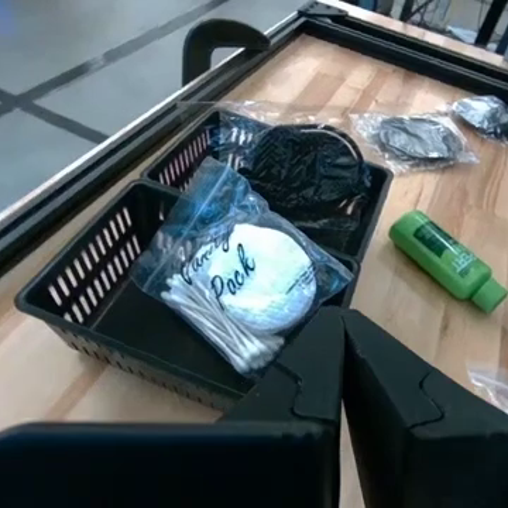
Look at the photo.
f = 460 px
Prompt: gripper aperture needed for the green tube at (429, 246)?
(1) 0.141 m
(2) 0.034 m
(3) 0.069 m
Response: 2

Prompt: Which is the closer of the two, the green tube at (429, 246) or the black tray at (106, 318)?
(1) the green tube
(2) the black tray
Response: 2

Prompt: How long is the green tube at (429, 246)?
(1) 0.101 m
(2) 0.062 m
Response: 1

